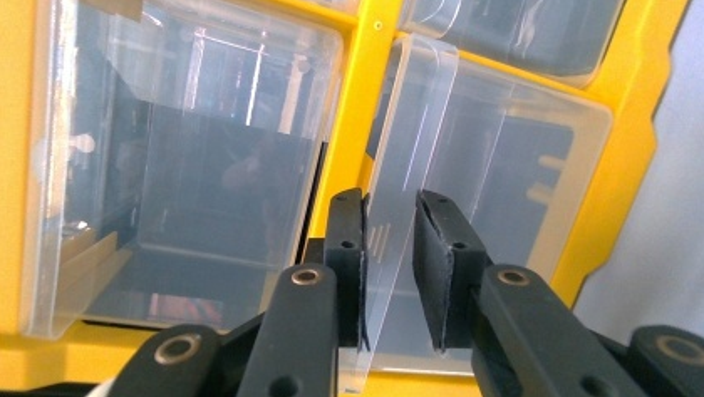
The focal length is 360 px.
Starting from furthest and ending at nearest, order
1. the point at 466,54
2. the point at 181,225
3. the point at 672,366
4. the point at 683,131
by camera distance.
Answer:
1. the point at 181,225
2. the point at 683,131
3. the point at 466,54
4. the point at 672,366

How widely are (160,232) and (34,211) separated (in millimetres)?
65

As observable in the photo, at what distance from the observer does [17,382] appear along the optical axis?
11.4cm

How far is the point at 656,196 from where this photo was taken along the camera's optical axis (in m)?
0.133

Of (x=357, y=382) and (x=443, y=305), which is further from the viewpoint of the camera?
(x=357, y=382)

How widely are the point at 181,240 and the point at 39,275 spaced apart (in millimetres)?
66

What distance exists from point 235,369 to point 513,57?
0.349ft

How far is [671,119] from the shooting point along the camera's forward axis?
0.132 metres

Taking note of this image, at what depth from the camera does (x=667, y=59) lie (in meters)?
0.126

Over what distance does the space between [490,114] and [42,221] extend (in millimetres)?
135

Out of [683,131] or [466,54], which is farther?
[683,131]

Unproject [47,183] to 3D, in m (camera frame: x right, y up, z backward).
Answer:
(-0.088, 0.004, -0.104)

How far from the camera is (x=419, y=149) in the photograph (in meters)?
0.095

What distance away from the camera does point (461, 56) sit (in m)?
0.096

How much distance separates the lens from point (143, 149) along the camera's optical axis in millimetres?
148

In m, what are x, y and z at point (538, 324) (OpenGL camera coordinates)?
(0.029, -0.019, -0.056)

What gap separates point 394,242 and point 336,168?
0.034 meters

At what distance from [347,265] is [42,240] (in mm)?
97

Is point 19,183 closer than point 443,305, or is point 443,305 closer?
point 443,305

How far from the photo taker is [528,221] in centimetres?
12.2

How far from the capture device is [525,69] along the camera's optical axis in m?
0.107

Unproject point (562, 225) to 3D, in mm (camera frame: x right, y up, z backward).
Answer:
(73, -9, -125)

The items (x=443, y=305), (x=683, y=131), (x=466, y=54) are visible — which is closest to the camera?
(x=443, y=305)
